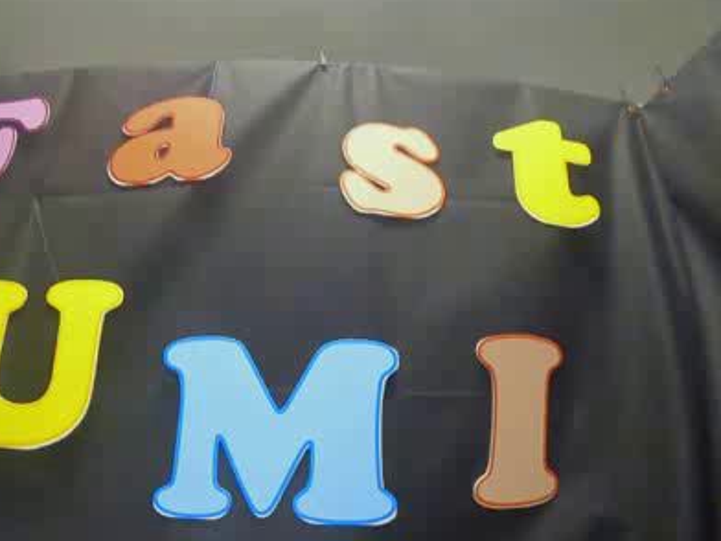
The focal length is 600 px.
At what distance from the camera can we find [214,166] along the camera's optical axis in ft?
3.342

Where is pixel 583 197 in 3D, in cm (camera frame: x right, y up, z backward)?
(40.9, 17.0, -106.0)

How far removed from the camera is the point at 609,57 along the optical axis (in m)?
2.048

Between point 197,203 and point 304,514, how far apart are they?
0.592 m

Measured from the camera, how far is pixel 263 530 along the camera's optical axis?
0.744 m

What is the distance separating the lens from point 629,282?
0.963 metres

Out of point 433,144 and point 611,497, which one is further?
point 433,144

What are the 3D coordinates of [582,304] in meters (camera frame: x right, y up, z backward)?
(0.365, -0.048, -0.951)

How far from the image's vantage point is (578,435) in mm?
853

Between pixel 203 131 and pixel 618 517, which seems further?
pixel 203 131

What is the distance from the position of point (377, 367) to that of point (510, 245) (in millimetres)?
333

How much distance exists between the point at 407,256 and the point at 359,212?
11.4 cm

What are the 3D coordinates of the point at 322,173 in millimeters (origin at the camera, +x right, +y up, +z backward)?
(-59, 190, -1015)

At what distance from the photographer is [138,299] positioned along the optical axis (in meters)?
0.891

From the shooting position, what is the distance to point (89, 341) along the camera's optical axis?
0.845m

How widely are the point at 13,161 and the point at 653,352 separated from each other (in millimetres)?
1192

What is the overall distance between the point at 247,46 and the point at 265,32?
0.353 feet

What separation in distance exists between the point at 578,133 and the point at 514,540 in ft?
2.865

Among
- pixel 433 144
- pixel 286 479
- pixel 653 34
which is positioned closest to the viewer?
pixel 286 479

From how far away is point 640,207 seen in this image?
1.041 metres

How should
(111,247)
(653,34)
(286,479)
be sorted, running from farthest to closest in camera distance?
(653,34), (111,247), (286,479)

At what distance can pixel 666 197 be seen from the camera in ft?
3.418

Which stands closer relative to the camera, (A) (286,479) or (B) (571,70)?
(A) (286,479)
